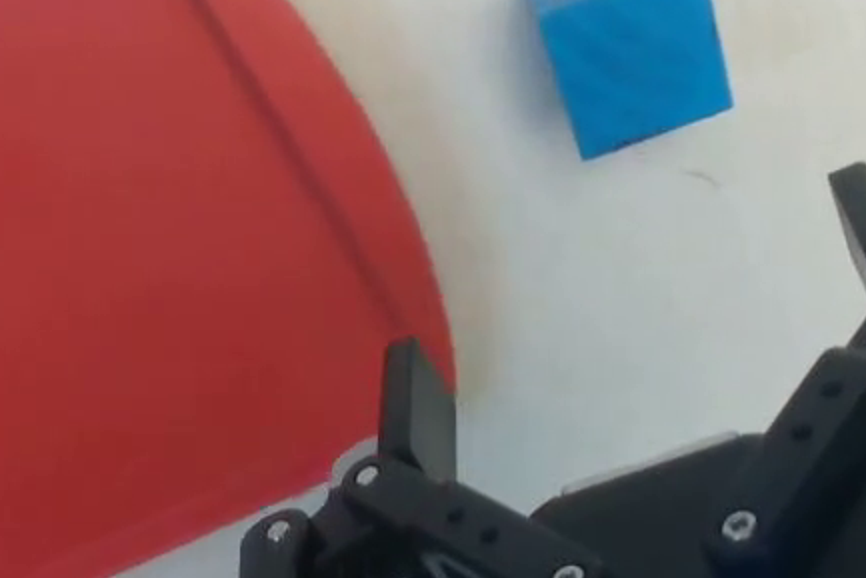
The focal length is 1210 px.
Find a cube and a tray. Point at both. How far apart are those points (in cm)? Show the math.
Cube: pixel (631, 41), depth ≈ 36.1 cm
Tray: pixel (53, 287), depth ≈ 45.5 cm
Gap in the image plane ≈ 21.1 cm
Depth gap = 45.5 − 36.1 = 9.4 cm
Total distance = √(gap in the image plane² + depth gap²) = √(21.1² + 9.4²) = 23.1 cm
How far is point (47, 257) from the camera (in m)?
0.448
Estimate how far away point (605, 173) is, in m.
0.440
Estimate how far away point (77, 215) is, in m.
0.439
